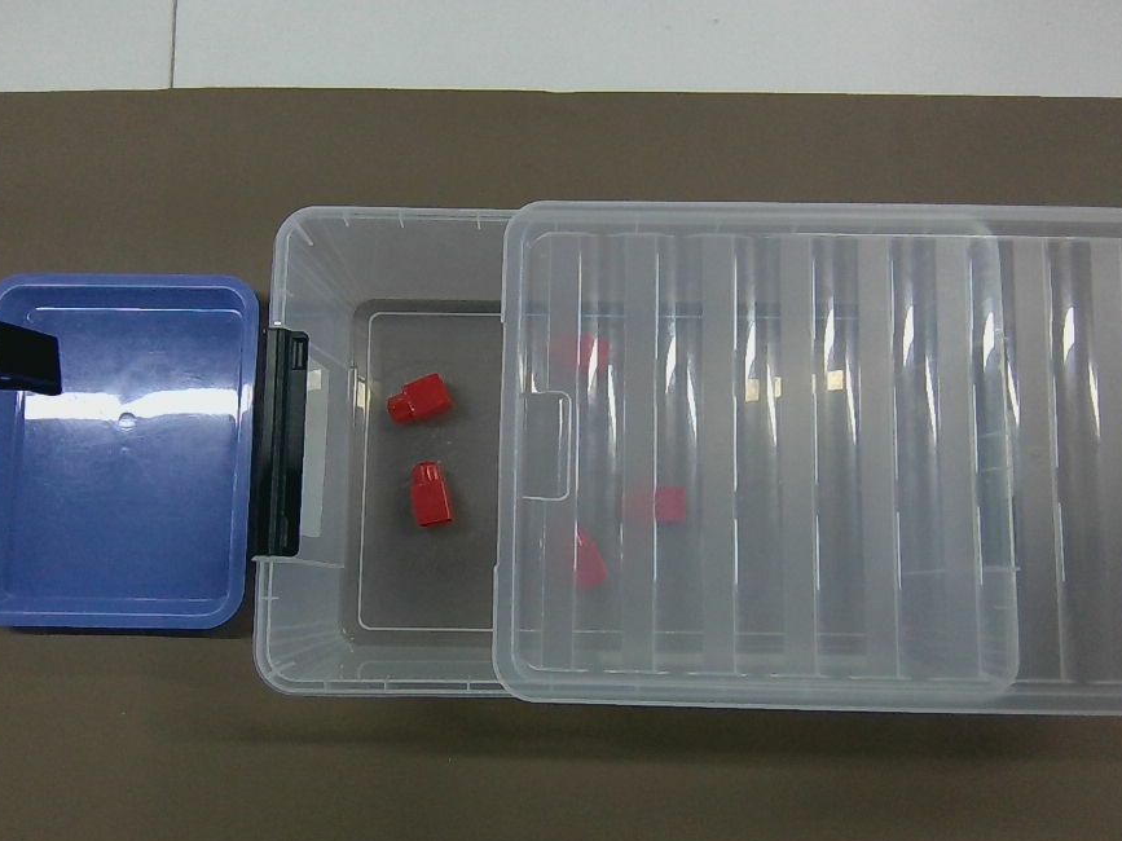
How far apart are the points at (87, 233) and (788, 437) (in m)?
0.705
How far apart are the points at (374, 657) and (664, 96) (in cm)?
62.6
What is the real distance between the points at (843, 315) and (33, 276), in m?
0.750
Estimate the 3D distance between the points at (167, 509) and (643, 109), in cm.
61.1
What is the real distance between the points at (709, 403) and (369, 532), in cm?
35.6
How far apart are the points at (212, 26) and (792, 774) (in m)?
0.936
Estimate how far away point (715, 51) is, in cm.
91.0
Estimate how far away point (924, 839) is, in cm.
81.6
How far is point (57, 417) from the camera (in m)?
0.854
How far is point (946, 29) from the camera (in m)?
0.912
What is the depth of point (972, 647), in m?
0.662
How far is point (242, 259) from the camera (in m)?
0.881
